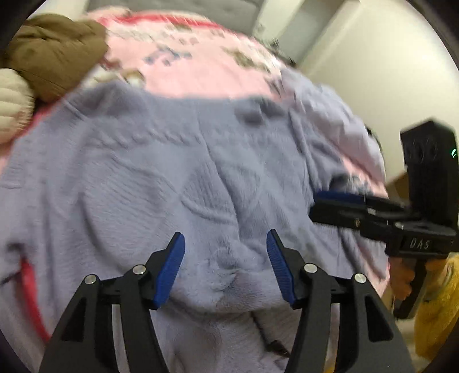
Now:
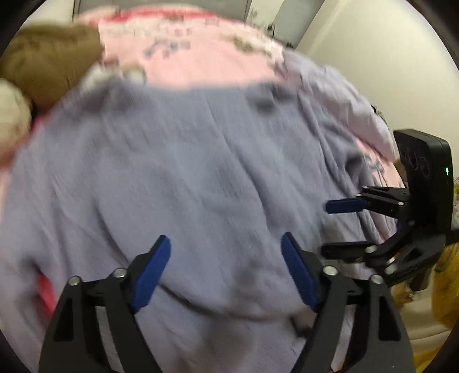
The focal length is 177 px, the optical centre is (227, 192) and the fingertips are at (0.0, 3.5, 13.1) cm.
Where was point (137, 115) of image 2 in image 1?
[130, 118]
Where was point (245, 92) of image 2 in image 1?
[235, 105]
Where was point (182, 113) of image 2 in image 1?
[171, 121]
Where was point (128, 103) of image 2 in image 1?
[123, 105]
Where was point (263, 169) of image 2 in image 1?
[242, 180]
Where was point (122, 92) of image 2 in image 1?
[119, 94]
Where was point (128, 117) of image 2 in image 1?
[122, 119]
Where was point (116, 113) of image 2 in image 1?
[110, 114]
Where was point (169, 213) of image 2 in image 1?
[149, 216]
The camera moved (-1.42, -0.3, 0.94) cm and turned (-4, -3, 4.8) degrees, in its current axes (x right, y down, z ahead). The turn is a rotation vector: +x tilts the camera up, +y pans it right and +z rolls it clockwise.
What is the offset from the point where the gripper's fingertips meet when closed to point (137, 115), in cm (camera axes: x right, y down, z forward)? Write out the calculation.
Match in image 1: (130, 118)
Lens distortion: too large to triangulate
Estimated depth ≈ 17.1 cm
Right of the camera ≈ -10.3 cm
Down from the camera ≈ -8.9 cm
From the fingertips = (right, down, depth) - fingertips = (-10.3, -8.9, 17.1) - (0.0, 3.5, 13.1) = (-10.3, -12.4, 4.0) cm
Between the fingers? no
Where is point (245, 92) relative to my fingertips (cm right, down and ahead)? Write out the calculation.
Match in image 1: (235, 105)
Lens distortion: too large to triangulate
Estimated depth ≈ 26.8 cm
Right of the camera ≈ 3.1 cm
Down from the camera ≈ -17.3 cm
From the fingertips = (right, down, depth) - fingertips = (3.1, -17.3, 26.8) - (0.0, 3.5, 13.1) = (3.1, -20.8, 13.7) cm
Between the fingers? no
